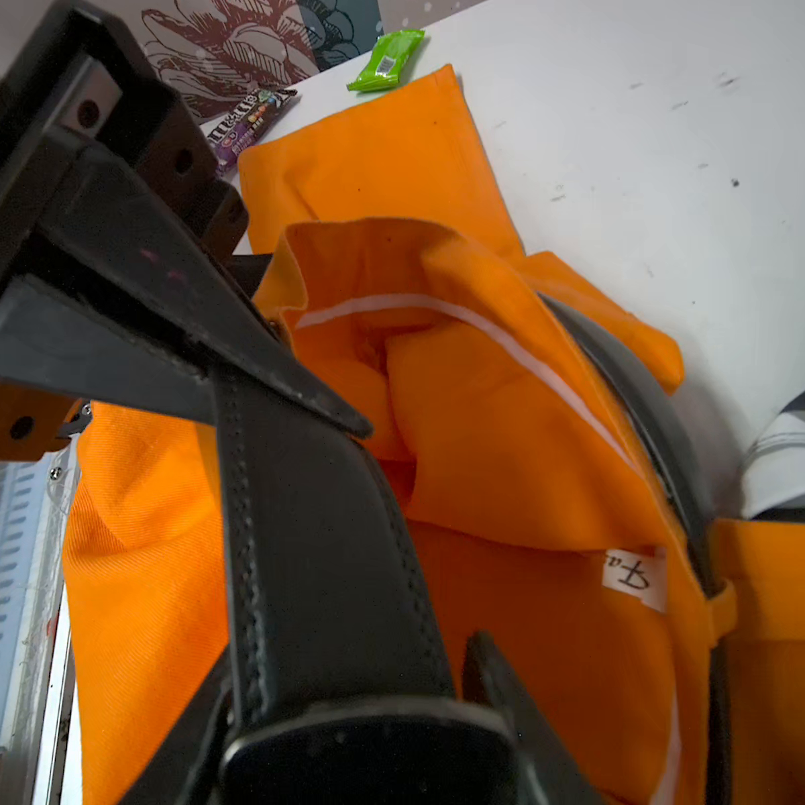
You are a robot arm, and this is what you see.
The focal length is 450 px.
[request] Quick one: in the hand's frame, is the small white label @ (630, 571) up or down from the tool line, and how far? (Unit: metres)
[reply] 0.06 m down.
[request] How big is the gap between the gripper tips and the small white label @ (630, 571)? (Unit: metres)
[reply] About 0.15 m.
